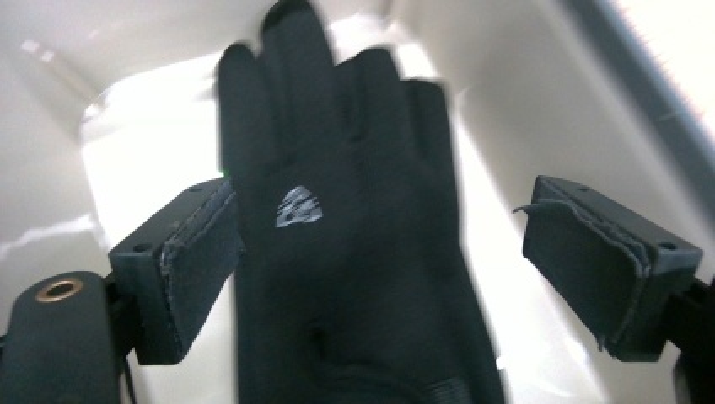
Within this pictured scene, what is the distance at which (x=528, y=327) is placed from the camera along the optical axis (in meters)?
0.202

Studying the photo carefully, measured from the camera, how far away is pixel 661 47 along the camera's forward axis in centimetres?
23.9

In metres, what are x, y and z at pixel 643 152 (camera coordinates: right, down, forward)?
(0.167, -0.029, 0.212)

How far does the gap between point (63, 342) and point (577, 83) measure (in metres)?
0.260

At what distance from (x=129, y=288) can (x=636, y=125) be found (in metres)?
0.264

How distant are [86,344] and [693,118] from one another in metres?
0.306

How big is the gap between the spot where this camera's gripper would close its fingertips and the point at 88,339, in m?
0.078

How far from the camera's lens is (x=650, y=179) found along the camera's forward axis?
207 millimetres

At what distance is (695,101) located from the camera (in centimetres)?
22.9

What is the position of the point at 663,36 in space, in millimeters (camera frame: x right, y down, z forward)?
(204, -111, 243)

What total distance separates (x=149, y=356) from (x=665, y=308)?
0.317ft

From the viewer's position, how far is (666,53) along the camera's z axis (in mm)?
238

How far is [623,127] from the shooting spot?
216 millimetres

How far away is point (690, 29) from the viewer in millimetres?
248

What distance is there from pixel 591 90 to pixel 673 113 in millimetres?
52

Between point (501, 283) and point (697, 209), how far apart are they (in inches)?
4.50

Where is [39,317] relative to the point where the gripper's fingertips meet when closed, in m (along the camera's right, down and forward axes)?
(-0.061, 0.017, -0.053)

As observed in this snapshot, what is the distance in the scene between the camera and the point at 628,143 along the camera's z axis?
213 mm

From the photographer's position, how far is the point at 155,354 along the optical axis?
0.231ft

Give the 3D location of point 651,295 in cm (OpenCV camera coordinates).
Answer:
(5.2, 1.7, 6.4)
